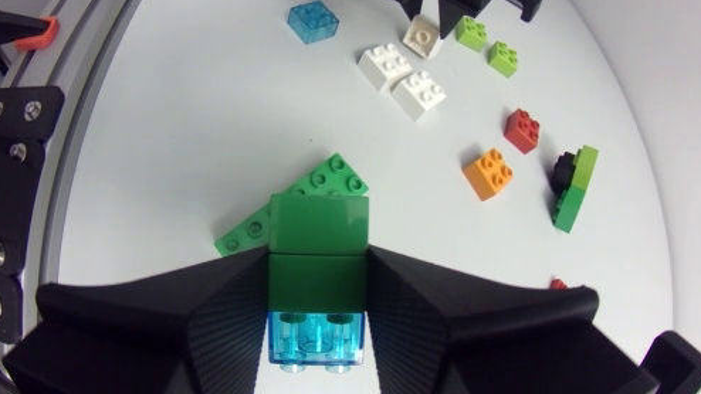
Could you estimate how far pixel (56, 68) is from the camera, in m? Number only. 0.136
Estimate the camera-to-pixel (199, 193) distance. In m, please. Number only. 0.186
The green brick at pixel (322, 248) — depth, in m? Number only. 0.100
